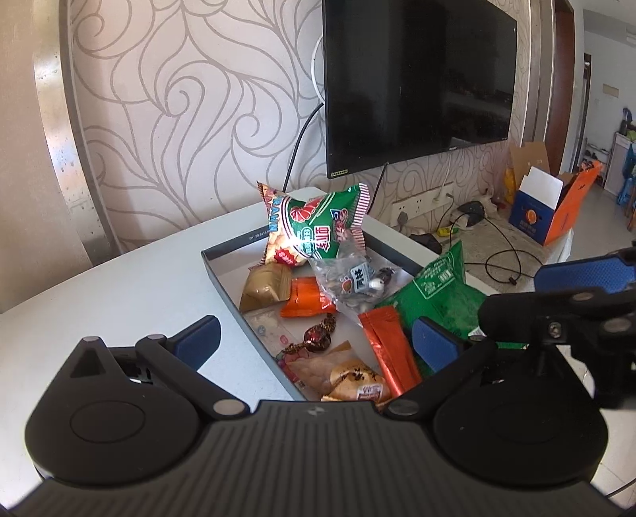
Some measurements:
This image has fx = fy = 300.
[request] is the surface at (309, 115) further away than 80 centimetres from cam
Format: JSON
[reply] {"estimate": false}
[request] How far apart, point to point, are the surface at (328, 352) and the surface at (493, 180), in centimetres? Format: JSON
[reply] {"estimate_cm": 138.8}
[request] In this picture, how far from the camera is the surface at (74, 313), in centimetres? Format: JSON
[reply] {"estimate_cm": 28.8}
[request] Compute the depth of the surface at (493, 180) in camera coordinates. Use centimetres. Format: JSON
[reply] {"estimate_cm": 125.2}
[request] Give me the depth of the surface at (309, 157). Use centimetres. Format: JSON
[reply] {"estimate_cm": 64.9}
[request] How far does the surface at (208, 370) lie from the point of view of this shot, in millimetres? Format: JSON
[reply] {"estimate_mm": 239}
